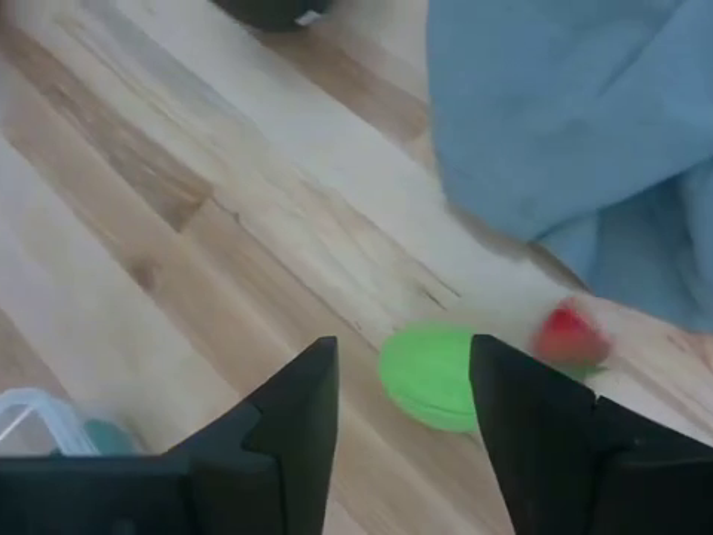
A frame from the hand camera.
How big is the gap between the gripper tips and the tupperware seen at (17, 419)?
10.2 inches away.

